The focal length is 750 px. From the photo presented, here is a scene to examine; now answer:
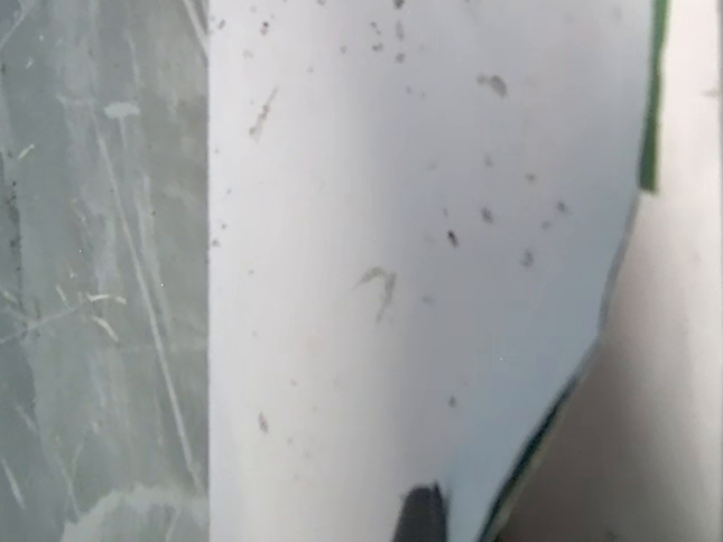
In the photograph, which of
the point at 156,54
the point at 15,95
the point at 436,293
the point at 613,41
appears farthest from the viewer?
the point at 15,95

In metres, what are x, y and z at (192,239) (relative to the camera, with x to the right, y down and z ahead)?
(-0.029, -0.007, 0.137)

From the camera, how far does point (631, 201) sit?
8.4 cm

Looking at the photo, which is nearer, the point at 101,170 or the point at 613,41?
the point at 613,41

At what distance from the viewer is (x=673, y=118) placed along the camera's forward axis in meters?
0.079

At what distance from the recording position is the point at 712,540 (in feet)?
0.277

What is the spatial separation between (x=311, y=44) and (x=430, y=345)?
4.5 cm

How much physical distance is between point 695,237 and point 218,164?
0.080 meters

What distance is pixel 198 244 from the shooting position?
0.136m

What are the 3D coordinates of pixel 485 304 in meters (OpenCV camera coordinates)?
(0.016, 0.003, 0.098)

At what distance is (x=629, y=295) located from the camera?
86 mm

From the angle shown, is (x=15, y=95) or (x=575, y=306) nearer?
(x=575, y=306)

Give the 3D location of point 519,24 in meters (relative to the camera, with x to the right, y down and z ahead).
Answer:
(0.020, -0.029, 0.089)

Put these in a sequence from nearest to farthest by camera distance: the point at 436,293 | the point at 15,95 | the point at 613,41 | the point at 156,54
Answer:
the point at 613,41
the point at 436,293
the point at 156,54
the point at 15,95

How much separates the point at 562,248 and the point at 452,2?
33mm

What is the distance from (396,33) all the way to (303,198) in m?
0.029

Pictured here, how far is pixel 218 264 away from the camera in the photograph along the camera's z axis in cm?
13.3

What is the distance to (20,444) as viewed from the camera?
0.182m

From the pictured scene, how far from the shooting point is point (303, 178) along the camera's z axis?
116mm

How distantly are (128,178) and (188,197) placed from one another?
0.018m

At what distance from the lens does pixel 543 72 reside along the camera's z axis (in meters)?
0.088

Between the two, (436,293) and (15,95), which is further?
(15,95)
